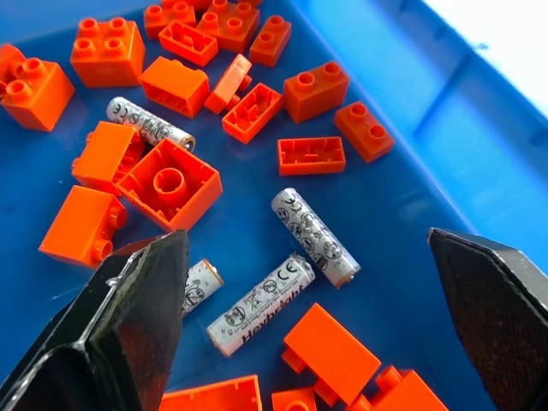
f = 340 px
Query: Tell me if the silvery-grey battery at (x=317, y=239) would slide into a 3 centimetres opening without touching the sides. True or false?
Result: True.
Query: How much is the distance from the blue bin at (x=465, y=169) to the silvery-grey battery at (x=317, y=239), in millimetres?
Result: Best guess: 69 millimetres.
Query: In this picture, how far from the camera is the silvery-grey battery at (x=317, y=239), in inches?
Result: It's about 5.5 inches away.
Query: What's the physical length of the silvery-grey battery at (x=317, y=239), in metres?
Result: Best guess, 0.046 metres.
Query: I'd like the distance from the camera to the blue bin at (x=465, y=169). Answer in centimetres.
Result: I'd estimate 14.1 centimetres.
